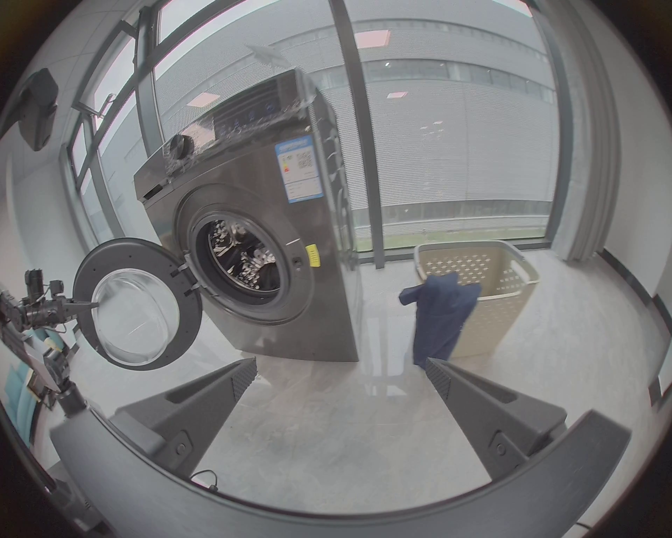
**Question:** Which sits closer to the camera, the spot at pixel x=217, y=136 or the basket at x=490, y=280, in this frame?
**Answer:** spot at pixel x=217, y=136

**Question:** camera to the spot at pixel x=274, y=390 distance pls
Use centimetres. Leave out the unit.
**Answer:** 58.9

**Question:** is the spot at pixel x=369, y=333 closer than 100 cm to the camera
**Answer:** Yes

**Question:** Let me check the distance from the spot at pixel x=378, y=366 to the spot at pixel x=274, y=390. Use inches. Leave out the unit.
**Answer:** 16.0

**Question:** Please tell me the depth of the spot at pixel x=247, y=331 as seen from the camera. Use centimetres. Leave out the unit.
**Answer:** 62.5

